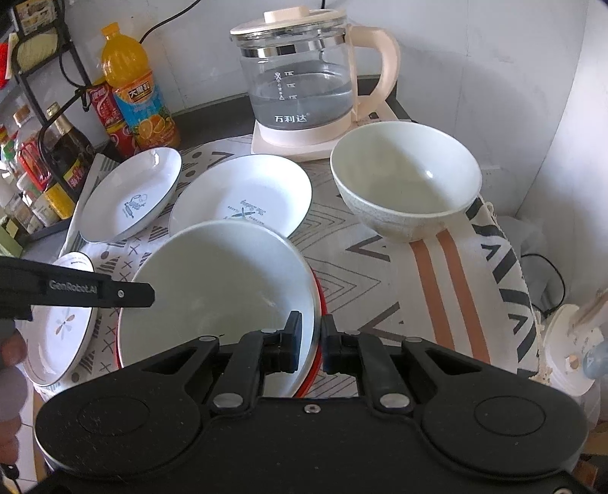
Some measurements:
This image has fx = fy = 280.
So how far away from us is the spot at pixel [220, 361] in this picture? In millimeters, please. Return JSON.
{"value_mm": 84}

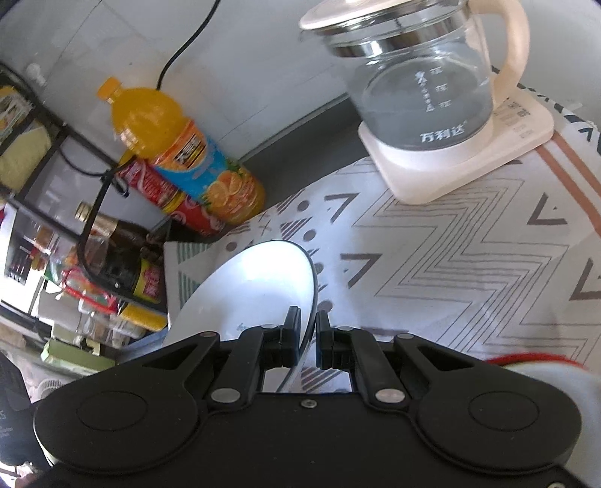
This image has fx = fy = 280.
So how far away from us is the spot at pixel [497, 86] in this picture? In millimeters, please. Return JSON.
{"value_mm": 220}

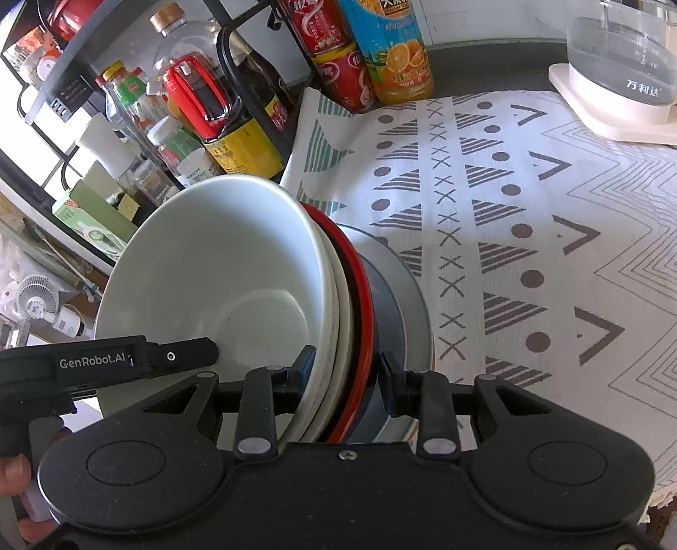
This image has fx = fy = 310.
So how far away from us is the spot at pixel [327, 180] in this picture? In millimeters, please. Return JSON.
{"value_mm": 340}

